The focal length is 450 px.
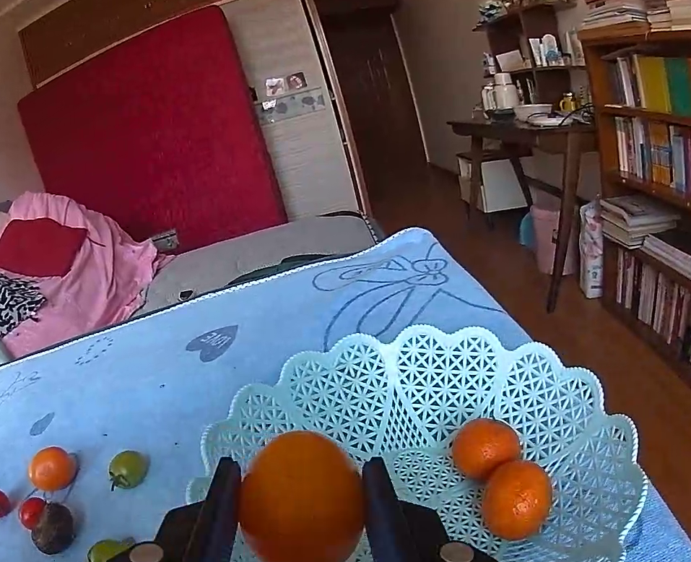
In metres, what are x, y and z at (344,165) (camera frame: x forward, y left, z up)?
(3.440, -0.007, 0.913)

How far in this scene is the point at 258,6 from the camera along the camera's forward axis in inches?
114.23

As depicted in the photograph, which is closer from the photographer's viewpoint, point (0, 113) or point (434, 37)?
point (0, 113)

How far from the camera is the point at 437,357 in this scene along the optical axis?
11.16 inches

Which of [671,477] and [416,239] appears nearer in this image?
[416,239]

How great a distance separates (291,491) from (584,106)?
2.144 m

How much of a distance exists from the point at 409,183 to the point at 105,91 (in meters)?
3.088

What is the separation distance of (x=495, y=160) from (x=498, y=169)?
63mm

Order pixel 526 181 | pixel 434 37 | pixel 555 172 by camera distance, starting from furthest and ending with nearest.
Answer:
pixel 434 37, pixel 526 181, pixel 555 172

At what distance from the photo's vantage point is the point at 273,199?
309.8 cm

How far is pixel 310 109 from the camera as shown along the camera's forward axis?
328.6 cm

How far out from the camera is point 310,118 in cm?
329.1

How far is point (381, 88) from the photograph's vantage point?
17.018 ft

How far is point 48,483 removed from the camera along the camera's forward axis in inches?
10.76

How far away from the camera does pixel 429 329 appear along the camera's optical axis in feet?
0.939

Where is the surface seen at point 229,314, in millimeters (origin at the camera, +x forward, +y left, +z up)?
(534, 143, -40)

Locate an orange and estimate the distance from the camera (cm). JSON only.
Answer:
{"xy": [301, 512], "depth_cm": 10.1}

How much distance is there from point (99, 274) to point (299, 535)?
1.910 meters
